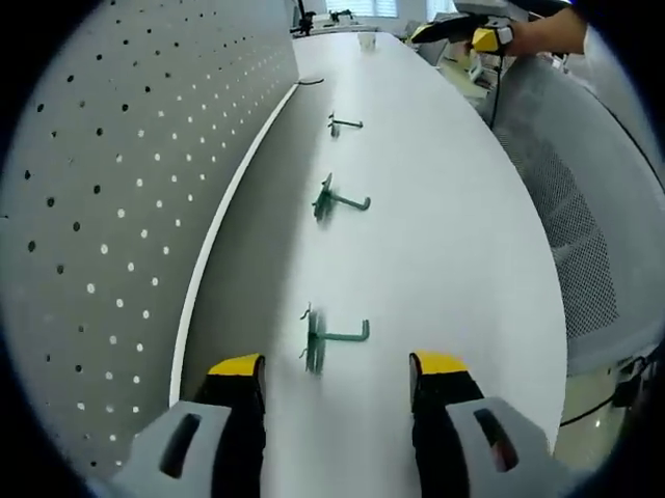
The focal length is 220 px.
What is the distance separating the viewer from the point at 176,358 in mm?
134

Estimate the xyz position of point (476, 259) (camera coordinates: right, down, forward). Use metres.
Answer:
(0.117, 0.006, 0.156)

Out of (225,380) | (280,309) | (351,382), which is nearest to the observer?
(225,380)

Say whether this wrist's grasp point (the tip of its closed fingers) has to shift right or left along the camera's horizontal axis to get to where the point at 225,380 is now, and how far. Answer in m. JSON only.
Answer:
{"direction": "left", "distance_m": 0.046}

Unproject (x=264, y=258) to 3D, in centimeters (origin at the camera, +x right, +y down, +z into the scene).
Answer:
(-5.9, 0.5, 17.7)

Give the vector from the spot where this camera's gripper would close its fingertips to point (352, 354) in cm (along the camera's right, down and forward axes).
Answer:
(1.4, 1.7, 1.2)

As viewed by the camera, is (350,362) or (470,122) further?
(470,122)

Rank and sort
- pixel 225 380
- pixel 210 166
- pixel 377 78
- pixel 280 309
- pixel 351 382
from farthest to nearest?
pixel 377 78
pixel 210 166
pixel 280 309
pixel 351 382
pixel 225 380

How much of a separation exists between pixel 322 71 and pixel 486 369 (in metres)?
0.645

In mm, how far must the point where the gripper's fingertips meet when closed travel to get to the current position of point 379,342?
37

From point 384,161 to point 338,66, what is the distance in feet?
1.479

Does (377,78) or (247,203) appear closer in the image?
(247,203)

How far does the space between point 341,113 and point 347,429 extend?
1.200 feet

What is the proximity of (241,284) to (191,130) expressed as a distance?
146mm

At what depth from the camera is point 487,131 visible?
243 mm

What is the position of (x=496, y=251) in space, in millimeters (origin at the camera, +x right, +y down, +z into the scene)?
(142, -1, 156)

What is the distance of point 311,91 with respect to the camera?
1.124 feet

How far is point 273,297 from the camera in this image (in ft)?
0.528

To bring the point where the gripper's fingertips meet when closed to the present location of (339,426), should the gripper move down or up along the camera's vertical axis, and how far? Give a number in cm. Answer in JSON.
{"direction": "down", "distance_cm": 6.5}

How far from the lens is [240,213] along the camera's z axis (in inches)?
8.09

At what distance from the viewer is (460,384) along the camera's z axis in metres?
0.066

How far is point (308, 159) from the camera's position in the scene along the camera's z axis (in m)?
0.232

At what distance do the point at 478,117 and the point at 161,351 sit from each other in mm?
512

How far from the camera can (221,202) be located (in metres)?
0.205

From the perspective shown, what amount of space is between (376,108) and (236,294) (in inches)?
12.43

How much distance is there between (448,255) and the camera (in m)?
0.160

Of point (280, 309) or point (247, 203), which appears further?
point (247, 203)
